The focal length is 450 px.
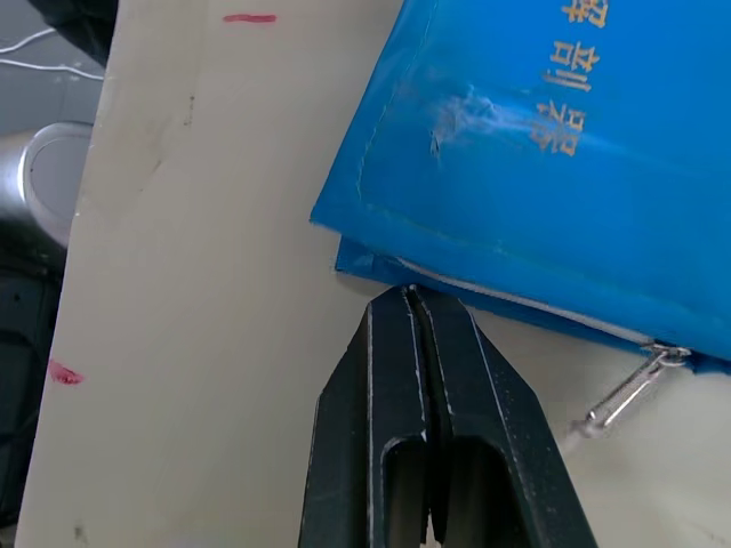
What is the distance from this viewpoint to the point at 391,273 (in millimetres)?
97

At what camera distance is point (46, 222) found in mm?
255

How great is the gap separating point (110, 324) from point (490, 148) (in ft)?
0.31

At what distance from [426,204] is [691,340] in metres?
0.06

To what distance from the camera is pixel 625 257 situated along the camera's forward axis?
88mm

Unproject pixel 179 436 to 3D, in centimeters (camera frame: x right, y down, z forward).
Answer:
(-3.9, 3.6, 9.6)

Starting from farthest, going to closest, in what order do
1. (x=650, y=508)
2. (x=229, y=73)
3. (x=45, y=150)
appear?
(x=45, y=150)
(x=229, y=73)
(x=650, y=508)

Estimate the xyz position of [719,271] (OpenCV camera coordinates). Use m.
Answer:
(0.070, 0.000, 0.087)

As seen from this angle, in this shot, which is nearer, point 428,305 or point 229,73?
point 428,305

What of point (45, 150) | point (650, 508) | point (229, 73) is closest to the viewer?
point (650, 508)

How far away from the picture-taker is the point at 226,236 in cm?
10.8

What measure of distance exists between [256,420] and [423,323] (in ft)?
0.14

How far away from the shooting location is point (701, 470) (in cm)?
8.5

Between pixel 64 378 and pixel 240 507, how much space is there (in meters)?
0.05

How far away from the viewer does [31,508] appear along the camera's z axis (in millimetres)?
94

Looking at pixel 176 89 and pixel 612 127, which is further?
pixel 176 89

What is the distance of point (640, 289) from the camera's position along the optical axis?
0.284ft

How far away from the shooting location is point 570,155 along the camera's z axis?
3.76 inches

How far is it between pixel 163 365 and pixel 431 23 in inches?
3.97

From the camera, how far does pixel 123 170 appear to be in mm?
118

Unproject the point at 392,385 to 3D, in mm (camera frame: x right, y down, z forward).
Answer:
(4, 16, 63)

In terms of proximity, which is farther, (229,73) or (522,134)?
(229,73)
